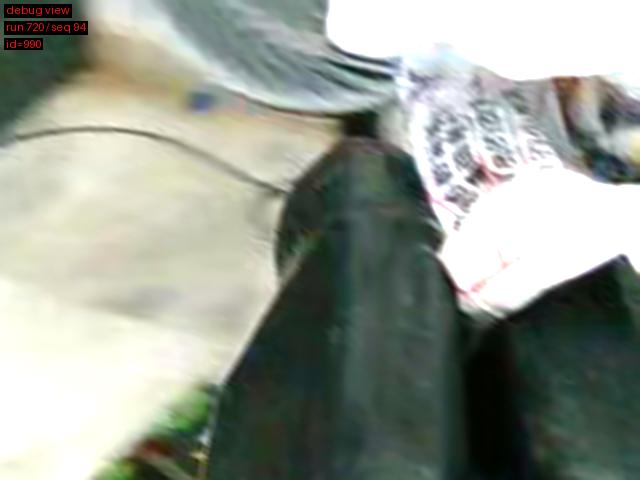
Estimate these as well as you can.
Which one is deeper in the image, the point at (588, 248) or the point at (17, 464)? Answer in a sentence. I think the point at (17, 464).
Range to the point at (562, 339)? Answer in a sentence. The point at (562, 339) sits about 2.5 in away.
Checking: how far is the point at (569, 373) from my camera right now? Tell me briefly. Estimated at 2.4 in.
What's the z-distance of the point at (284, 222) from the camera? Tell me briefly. Estimated at 3.1 in.
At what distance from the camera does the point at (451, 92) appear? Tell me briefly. Somewhere near 2.8 in.
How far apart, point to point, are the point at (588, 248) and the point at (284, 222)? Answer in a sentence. That's roughly 1.0 in.
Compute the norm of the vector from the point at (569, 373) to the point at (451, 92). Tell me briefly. Around 0.9 in, point to point.
